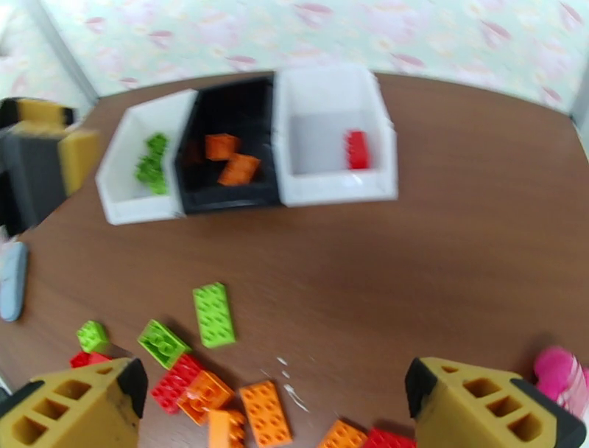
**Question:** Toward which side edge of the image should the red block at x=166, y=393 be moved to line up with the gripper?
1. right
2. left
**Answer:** 1

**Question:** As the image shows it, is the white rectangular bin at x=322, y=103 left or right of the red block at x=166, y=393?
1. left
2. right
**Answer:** 2

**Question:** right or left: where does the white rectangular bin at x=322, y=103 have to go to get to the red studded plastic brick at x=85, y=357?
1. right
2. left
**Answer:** 2

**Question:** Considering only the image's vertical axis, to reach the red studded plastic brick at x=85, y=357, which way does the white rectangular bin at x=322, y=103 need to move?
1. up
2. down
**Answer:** 2

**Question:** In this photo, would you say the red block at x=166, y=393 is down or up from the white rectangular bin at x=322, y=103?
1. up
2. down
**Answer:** 2

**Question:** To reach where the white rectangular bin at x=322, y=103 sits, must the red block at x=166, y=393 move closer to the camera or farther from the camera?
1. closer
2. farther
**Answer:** 2

